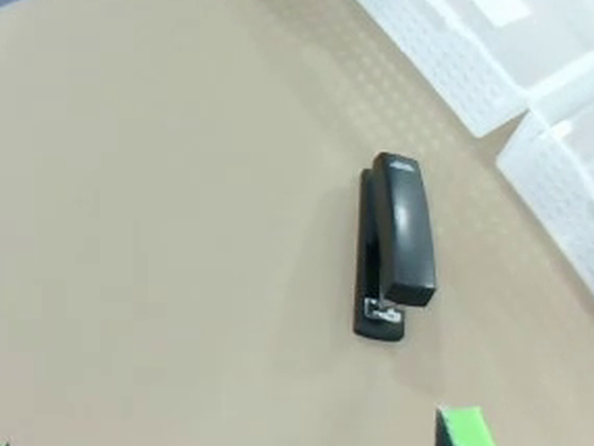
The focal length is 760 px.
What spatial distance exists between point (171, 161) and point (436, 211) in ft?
0.619

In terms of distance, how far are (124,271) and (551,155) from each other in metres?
0.298

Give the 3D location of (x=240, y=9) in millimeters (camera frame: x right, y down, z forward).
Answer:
(-40, -165, 567)

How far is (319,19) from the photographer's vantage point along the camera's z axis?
585mm

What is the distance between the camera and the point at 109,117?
1.612 ft

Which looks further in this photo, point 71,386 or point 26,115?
point 26,115

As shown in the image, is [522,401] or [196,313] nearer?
[196,313]

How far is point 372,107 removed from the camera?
1.832 feet

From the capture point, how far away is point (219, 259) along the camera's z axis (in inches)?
18.38

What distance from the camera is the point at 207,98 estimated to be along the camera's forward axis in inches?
20.48

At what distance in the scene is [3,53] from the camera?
0.490m

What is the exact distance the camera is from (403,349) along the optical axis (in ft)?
1.560

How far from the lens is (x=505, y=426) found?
472 mm

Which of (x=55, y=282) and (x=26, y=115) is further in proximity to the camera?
(x=26, y=115)

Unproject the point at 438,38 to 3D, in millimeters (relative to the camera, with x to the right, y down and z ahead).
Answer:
(108, -135, 545)

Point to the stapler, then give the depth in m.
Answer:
(397,244), 0.444 m

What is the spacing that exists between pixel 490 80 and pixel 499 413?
0.745ft

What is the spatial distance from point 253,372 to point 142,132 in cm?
17.5
